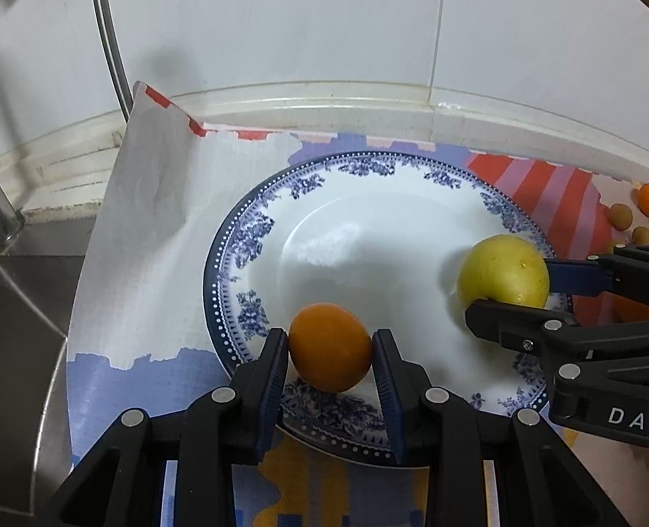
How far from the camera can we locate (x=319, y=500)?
101 mm

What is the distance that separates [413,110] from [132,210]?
23.0 centimetres

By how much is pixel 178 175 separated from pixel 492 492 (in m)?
0.273

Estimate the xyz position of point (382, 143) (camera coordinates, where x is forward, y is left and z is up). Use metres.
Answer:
(0.247, -0.049, 0.102)

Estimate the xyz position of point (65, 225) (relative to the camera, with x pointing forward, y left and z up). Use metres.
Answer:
(0.241, 0.273, 0.039)

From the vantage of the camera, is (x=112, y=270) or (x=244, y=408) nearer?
(x=244, y=408)

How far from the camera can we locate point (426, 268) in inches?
6.90

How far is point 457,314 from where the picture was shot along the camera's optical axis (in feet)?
0.508

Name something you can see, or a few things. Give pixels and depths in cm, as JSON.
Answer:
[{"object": "blue-rimmed plate", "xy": [251, 238], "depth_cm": 18.2}, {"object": "small orange", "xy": [330, 346], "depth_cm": 10.9}]

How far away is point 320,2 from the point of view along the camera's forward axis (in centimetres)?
17.7

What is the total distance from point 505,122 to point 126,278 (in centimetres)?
33.7

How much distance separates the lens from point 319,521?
95 millimetres

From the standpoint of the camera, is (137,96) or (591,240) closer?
(137,96)

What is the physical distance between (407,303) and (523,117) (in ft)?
0.780

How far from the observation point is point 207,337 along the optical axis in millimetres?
151

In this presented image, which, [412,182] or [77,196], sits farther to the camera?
[77,196]

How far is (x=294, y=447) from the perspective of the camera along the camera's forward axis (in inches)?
4.57

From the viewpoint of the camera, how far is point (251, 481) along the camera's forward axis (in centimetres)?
10.6
